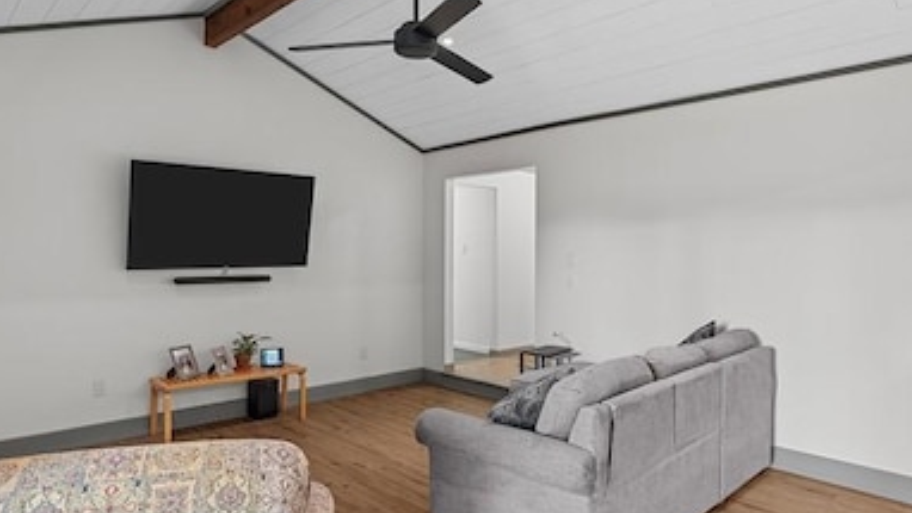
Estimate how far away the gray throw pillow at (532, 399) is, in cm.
297.9
